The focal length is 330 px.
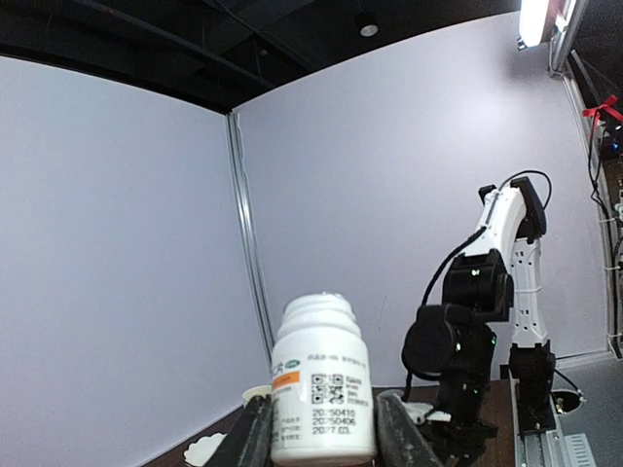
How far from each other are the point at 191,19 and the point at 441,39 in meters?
2.559

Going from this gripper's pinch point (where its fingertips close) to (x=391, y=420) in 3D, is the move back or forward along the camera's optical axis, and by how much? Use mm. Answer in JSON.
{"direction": "back", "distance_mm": 17}

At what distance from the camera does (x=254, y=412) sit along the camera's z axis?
80 mm

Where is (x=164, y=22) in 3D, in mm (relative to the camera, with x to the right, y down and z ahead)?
(-1327, -1871, 2128)

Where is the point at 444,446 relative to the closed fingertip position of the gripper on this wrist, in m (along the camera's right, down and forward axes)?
(0.130, 0.161, 0.191)

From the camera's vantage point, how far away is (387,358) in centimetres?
87.8

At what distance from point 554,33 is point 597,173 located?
335mm

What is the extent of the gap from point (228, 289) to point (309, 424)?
0.942 meters

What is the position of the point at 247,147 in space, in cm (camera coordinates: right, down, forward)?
(-25.2, -33.3, 108.5)

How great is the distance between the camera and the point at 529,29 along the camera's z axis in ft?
1.596

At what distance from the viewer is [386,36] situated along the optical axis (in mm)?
2646

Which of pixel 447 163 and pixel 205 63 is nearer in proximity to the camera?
pixel 447 163

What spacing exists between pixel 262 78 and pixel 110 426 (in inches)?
132.67

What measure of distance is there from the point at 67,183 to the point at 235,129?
0.647 metres

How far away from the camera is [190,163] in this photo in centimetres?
92.8

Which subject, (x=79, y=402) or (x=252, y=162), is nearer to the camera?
(x=79, y=402)

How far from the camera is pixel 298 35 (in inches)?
107.85

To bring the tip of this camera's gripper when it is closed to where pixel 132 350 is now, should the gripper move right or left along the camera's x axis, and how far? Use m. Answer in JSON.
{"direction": "left", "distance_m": 0.436}

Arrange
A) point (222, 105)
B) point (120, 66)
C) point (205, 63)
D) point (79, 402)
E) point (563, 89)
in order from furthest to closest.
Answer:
point (222, 105), point (205, 63), point (120, 66), point (563, 89), point (79, 402)

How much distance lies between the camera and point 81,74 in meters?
0.605

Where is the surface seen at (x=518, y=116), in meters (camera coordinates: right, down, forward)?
(0.493, -0.317, 0.674)

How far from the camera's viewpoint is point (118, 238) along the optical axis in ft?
2.225

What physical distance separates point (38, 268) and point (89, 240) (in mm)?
140

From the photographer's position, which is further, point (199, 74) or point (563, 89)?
point (199, 74)

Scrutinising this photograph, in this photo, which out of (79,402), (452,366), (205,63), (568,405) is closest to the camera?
(452,366)

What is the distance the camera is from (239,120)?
1097mm

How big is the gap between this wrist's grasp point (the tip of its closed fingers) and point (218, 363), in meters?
0.872
